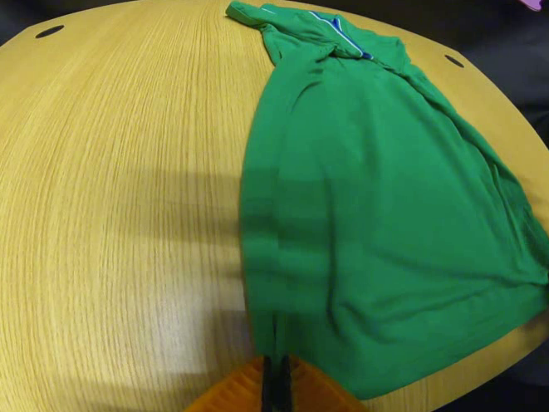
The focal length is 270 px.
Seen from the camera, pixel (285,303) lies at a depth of 13.5 centimetres.
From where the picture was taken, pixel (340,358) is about 13.0 centimetres away.
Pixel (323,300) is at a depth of 14.1 centimetres.
